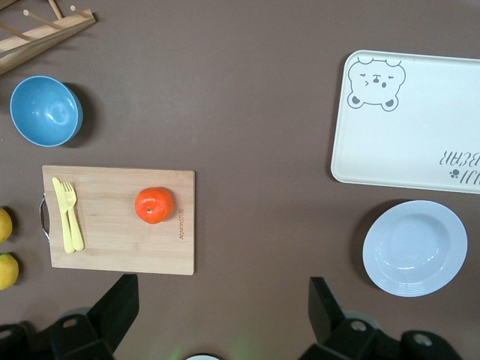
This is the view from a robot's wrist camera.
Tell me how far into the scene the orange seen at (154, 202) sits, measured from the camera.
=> roughly 57.0 cm
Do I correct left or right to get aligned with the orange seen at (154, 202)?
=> left
